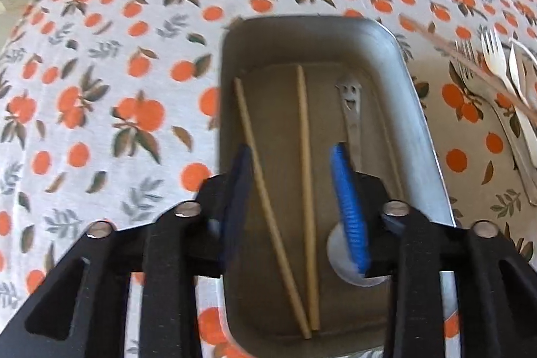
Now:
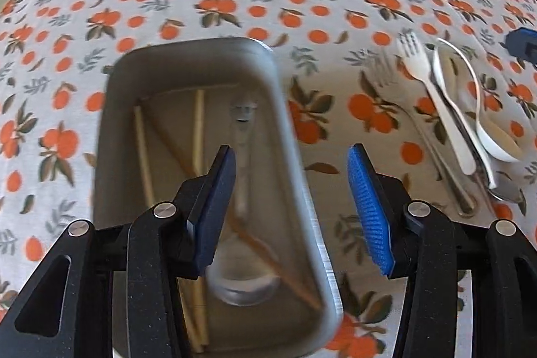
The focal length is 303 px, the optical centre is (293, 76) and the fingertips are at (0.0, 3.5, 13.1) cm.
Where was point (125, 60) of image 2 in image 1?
[235, 29]
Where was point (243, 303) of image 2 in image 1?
[362, 284]
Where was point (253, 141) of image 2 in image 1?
[362, 121]
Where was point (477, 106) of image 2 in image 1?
out of view
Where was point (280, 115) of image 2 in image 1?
[396, 97]
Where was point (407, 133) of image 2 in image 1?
[490, 124]
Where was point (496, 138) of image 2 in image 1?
out of view
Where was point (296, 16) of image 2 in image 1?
[387, 2]
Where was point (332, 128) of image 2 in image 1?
[430, 114]
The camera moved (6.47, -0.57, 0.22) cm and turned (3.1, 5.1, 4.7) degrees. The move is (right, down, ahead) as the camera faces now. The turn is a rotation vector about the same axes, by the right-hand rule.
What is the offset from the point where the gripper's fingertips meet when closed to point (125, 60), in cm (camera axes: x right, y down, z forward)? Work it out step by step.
Match in image 1: (235, 29)
Lens distortion: too large to triangulate
Depth by eye ≈ 19.6 cm
Right of the camera ≈ -12.2 cm
Down from the camera ≈ -1.2 cm
Offset = (right, down, depth) - fingertips = (-12.2, -1.2, 19.6) - (0.0, 3.5, 13.1) = (-12.2, -4.7, 6.5) cm
Would closing now pinch that exact spot? no
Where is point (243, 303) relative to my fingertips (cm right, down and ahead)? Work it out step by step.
Match in image 1: (362, 284)
Lens distortion: too large to triangulate
Depth by eye ≈ 13.1 cm
Right of the camera ≈ -2.7 cm
Down from the camera ≈ 12.5 cm
Offset = (right, down, depth) - fingertips = (-2.7, 12.5, 13.1) - (0.0, 3.5, 13.1) = (-2.7, 9.0, 0.0) cm
Would closing now pinch that exact spot? no
